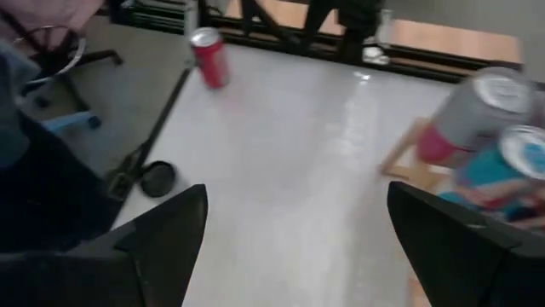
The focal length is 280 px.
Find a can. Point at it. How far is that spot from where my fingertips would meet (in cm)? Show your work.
Where the fingertips would meet: pixel (298, 200), depth: about 10.9 cm
Can: pixel (205, 37), depth: about 53.7 cm
Forward = object depth - fingertip depth = 53.7 - 10.9 = 42.8 cm
Right of the fingertips: about -14.1 cm
Down from the fingertips: about -24.4 cm
Straight-line distance = sqrt(forward^2 + right^2 + down^2) = sqrt(42.8^2 + (-14.1)^2 + (-24.4)^2) = 51.2 cm
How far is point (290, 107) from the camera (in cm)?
61.0
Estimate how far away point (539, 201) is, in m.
0.246
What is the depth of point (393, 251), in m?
0.469
